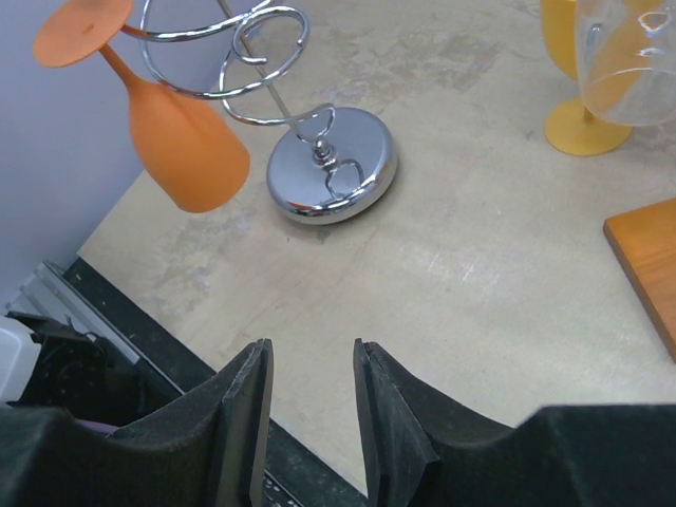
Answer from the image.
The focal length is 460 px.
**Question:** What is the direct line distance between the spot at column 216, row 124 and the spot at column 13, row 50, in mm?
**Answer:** Around 358 millimetres.

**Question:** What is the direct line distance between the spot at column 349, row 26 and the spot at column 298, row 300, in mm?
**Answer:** Around 417 millimetres.

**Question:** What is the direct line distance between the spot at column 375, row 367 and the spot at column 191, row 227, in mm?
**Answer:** Around 505 millimetres.

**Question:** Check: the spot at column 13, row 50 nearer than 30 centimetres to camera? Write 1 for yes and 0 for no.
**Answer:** 0

